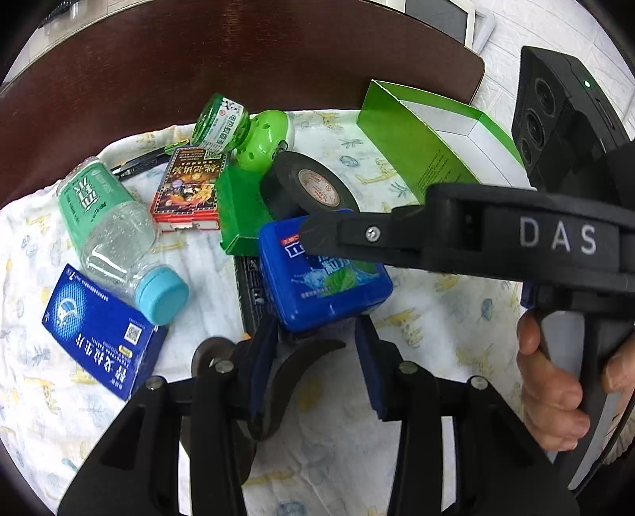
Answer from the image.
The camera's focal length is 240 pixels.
1. From this vantage point, how far off is the point @ column 238, row 130?
approx. 144 mm
2. In this picture, how far from the camera is the printed cloth @ column 437, row 337?
approx. 149 mm
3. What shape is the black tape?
It's a round ring, like a short cylinder with a hole in the middle.
4. What is the Euclidean distance between the card pack @ column 186, row 186 and the printed cloth @ column 437, row 337?
approx. 210 mm
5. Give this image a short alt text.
Gripper over assorted items on a printed cloth
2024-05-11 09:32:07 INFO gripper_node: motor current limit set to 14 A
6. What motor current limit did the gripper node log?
It logged a motor current limit of 14 A.
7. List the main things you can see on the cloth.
There's a clear bottle with a light blue cap, a roll of black tape, a blue plastic container, a dark blue box, a small red box, an open green box and a few green items.
8. What depth would a depth sensor at the camera report for the card pack @ column 186, row 186?
approx. 153 mm
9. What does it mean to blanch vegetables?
Boil briefly, then chill in ice water
